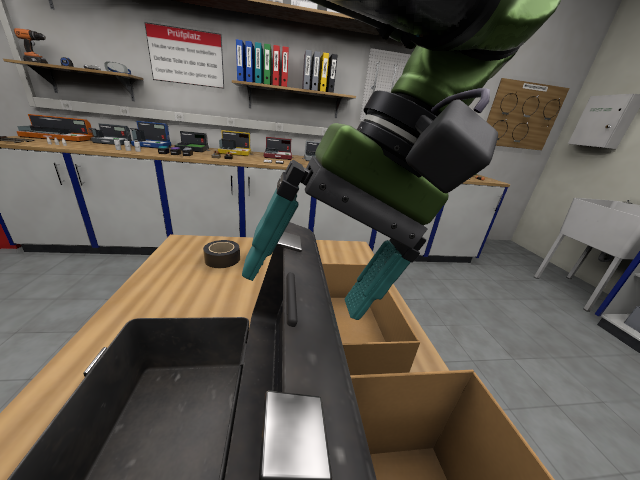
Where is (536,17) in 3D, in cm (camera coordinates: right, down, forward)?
(11.2, -11.5, 13.2)

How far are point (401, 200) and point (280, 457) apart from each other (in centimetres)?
15.9

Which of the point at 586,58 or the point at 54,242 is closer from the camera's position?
the point at 54,242

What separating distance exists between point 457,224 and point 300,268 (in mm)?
2658

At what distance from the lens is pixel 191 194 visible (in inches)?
82.63

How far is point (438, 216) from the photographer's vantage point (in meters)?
2.477

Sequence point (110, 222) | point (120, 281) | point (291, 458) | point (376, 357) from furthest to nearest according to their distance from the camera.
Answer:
1. point (110, 222)
2. point (120, 281)
3. point (376, 357)
4. point (291, 458)

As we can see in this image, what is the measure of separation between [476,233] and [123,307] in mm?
2892

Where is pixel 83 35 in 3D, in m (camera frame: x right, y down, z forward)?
(-1.972, -1.705, 2.131)

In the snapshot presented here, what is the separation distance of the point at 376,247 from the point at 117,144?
2.349m

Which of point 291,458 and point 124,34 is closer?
point 291,458

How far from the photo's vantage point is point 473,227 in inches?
101.69

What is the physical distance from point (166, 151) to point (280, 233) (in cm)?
230.8

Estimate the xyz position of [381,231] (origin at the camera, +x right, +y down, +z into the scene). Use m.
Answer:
(0.045, -0.006, 0.187)

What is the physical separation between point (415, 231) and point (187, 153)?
227.4cm

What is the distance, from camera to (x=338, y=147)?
0.157 meters

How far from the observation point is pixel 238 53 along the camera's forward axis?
2112mm

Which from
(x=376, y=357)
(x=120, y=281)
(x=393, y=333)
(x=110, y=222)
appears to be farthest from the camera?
(x=110, y=222)

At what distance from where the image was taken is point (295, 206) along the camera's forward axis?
18.2cm

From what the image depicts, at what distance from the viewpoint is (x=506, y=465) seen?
28.8cm

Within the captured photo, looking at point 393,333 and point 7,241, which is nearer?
point 393,333

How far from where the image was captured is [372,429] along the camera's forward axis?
0.374 meters

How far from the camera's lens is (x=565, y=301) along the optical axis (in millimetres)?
2332
